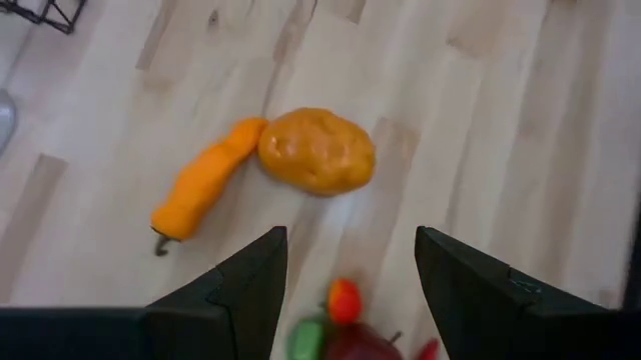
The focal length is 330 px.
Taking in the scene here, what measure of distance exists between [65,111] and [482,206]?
381 millimetres

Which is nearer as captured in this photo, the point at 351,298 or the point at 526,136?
the point at 351,298

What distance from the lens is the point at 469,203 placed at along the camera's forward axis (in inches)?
11.92

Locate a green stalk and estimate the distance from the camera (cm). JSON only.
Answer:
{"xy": [306, 340], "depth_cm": 25.3}

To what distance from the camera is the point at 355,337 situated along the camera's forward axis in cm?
24.6

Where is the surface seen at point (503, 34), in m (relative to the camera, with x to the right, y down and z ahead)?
(0.182, -0.150, 0.324)

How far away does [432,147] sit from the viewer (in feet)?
1.000

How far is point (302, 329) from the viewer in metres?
0.258

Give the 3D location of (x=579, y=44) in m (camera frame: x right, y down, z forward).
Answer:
(0.265, -0.144, 0.332)

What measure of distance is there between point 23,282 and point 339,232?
25.9 cm

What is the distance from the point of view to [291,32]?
303 millimetres

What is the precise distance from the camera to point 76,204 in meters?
0.268

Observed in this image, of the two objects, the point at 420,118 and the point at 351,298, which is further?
the point at 420,118

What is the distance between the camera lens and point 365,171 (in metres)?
0.246

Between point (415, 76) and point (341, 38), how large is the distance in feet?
0.261

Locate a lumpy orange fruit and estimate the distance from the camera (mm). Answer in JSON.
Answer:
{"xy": [317, 150], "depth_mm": 238}

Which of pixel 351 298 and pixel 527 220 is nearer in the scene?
pixel 351 298

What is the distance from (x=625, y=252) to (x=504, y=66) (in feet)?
0.711

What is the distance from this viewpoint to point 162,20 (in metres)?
0.292
